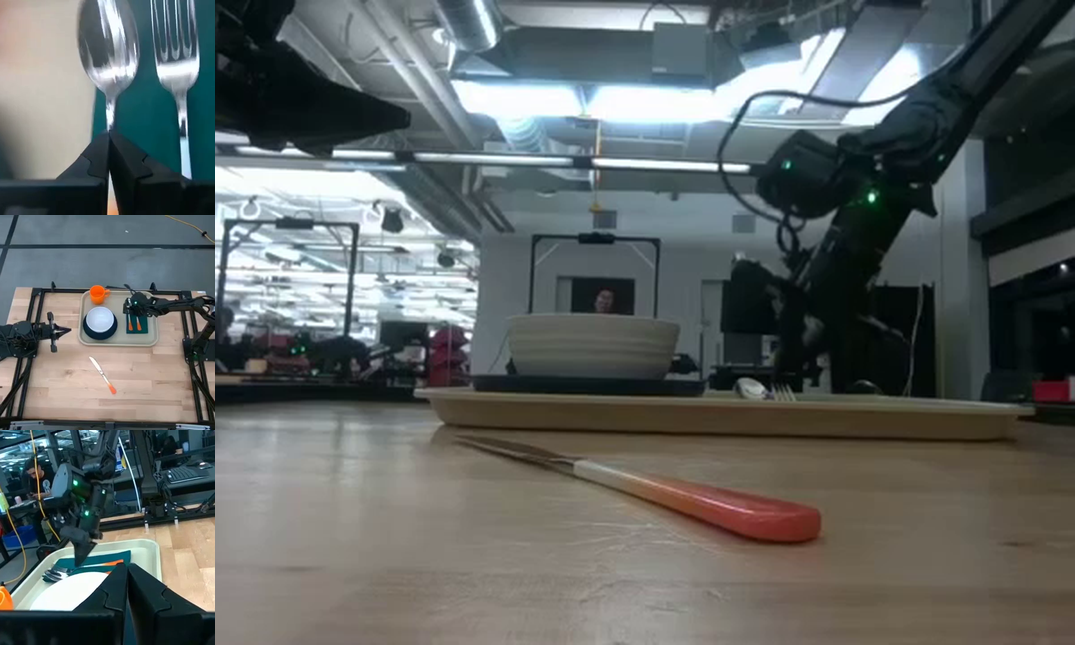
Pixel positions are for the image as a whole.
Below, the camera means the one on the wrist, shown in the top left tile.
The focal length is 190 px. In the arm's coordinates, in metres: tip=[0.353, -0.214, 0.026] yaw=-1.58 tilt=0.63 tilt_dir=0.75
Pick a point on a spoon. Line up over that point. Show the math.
Spoon: at (108, 44)
Going straight down, the gripper lands at: (128, 136)
Gap right in the image: about -0.004 m
Gap up in the image: about 0.057 m
Image right, in the arm's axes = (cos(yaw), sin(yaw)) = (cos(-1.58), sin(-1.58)) = (-0.009, -1.000)
Image up, in the arm's axes = (-sin(yaw), cos(yaw)) = (1.000, -0.009)
Move = gap right * image right + gap up * image up = -0.004 * (-0.009, -1.000) + 0.057 * (1.000, -0.009) = (0.057, 0.003) m
Target = tip + move = (0.353, -0.214) + (0.057, 0.003) = (0.410, -0.211) m
Length of the move = sqrt(0.057^2 + 0.003^2) = 0.057 m
Lined up before moving (within 0.02 m)? 0.057 >= 0.02, so no
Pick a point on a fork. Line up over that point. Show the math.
Fork: at (177, 48)
Going straight down, the gripper lands at: (128, 136)
Gap right in the image: about 0.035 m
Gap up in the image: about 0.054 m
Image right, in the arm's axes = (cos(yaw), sin(yaw)) = (cos(-1.58), sin(-1.58)) = (-0.009, -1.000)
Image up, in the arm's axes = (-sin(yaw), cos(yaw)) = (1.000, -0.009)
Move = gap right * image right + gap up * image up = 0.035 * (-0.009, -1.000) + 0.054 * (1.000, -0.009) = (0.054, -0.035) m
Target = tip + move = (0.353, -0.214) + (0.054, -0.035) = (0.407, -0.249) m
Length of the move = sqrt(0.054^2 + (-0.035)^2) = 0.064 m
Lined up before moving (within 0.02 m)? 0.064 >= 0.02, so no
